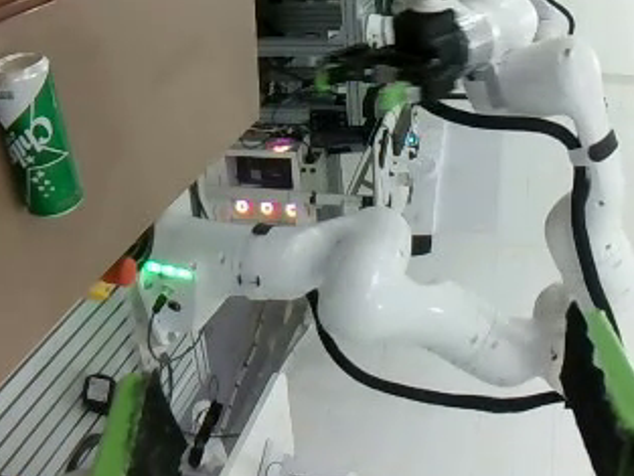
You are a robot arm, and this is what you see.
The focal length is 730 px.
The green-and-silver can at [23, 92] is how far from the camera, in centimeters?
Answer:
Its depth is about 53.8 cm.
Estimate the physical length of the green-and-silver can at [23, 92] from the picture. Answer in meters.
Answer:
Around 0.138 m long.
